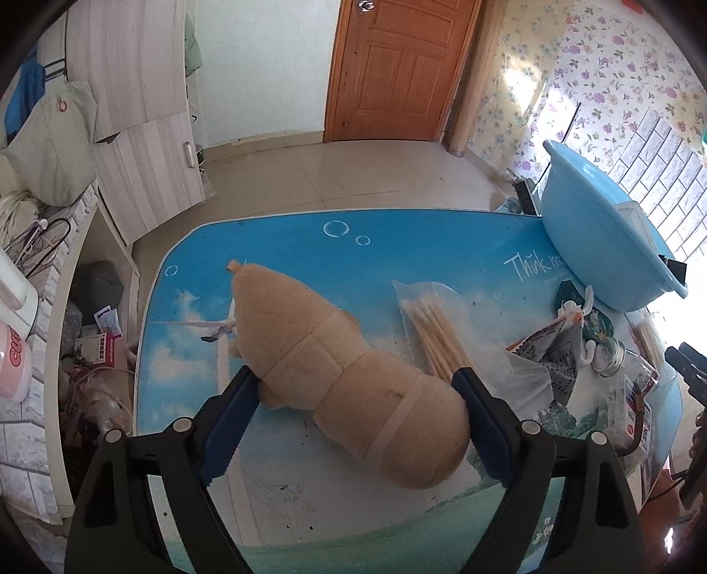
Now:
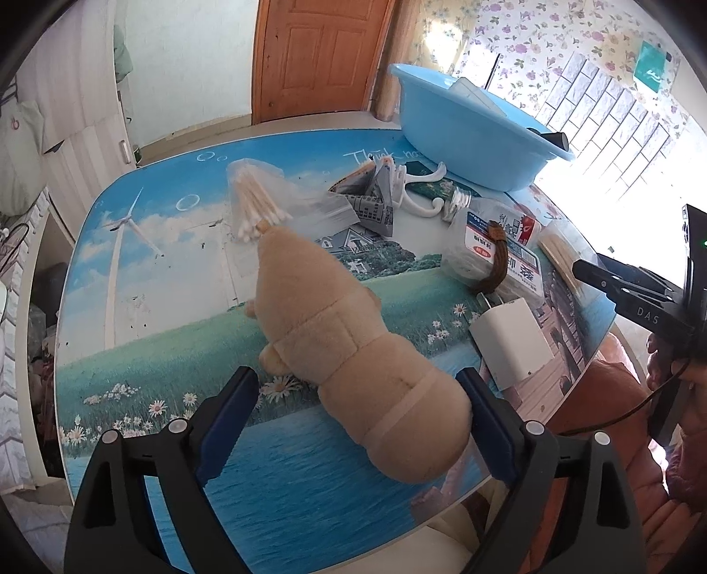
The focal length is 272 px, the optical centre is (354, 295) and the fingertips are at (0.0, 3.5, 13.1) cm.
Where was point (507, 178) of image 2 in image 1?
[632, 304]
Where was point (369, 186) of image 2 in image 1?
[559, 348]
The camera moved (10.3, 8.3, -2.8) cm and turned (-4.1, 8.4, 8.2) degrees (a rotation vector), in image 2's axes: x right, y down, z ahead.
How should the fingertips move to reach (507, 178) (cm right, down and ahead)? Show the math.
Same point in image 1: (632, 304)
Lens distortion: too large to triangulate
Depth ≈ 24.2 cm
Right of the camera ≈ 16.5 cm
Down from the camera ≈ -12.8 cm
Offset = (right, down, depth) - fingertips = (16.5, -12.8, 24.2) - (0.0, 3.5, 13.1) = (16.5, -16.3, 11.1) cm
If I closed now, would that point be between the fingertips? no
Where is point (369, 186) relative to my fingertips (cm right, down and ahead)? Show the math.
Same point in image 1: (559, 348)
Lens distortion: too large to triangulate
Depth ≈ 17.6 cm
Right of the camera ≈ 1.0 cm
Down from the camera ≈ -7.5 cm
Offset = (right, down, depth) - fingertips = (1.0, -7.5, 17.6) - (0.0, 3.5, 13.1) = (1.0, -11.0, 4.5) cm
If I closed now, would that point be between the fingertips? no
